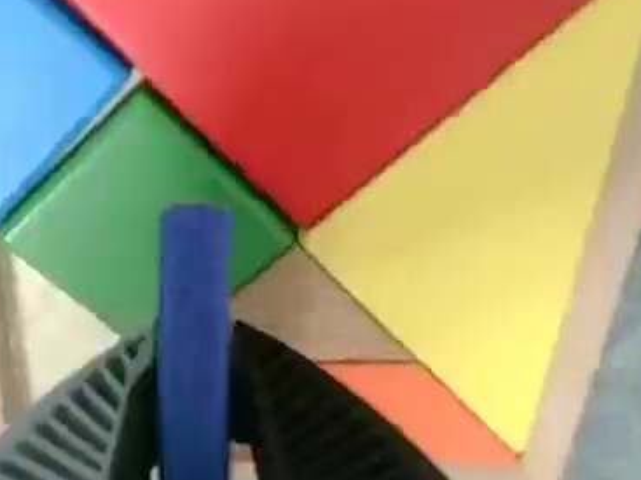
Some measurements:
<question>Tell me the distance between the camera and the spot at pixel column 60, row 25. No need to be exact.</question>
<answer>11 centimeters</answer>
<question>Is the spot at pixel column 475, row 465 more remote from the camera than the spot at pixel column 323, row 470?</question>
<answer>yes</answer>
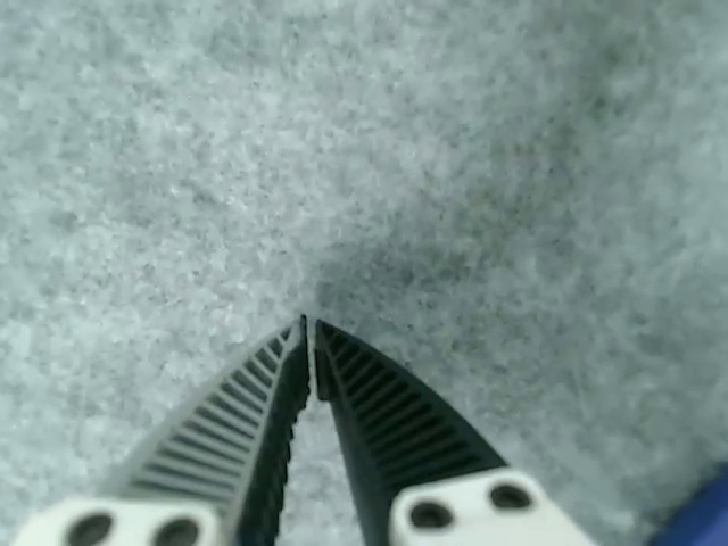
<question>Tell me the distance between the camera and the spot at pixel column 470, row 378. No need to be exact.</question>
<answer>12 centimeters</answer>
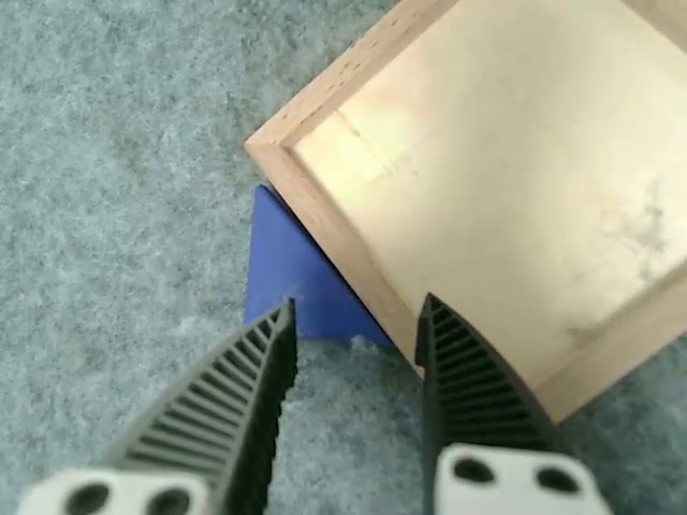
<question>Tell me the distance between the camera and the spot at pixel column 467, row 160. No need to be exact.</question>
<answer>14 centimeters</answer>
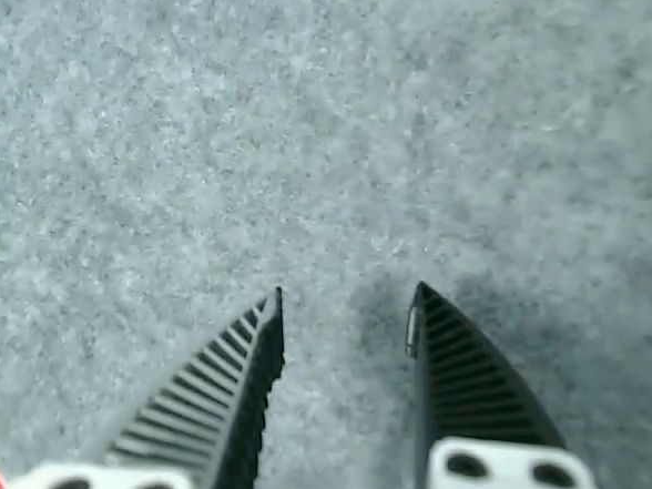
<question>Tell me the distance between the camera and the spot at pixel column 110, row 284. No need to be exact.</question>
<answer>16 centimeters</answer>
